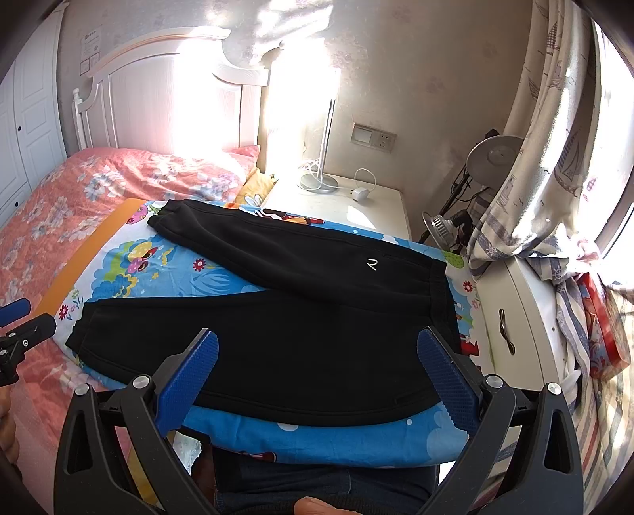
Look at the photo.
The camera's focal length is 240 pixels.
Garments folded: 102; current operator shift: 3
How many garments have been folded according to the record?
According to the record, 102 garments have been folded.
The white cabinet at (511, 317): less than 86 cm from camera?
yes
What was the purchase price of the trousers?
The price of the trousers cannot be determined from the photo.
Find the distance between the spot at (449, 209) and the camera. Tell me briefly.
Roughly 88.3 cm from the viewpoint.
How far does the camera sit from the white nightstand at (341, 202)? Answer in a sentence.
I'd estimate 84.0 cm.
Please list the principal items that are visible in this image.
Trousers, bed, patterned cloth, white furniture, lamp, wall socket, curtains, gripper jaws.
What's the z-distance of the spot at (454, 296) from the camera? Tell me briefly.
57.2 cm from the camera.
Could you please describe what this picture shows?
The picture shows a bedroom in which a pair of black trousers lies on a colourful patterned surface beside a bed, with gripper jaws visible in the foreground.
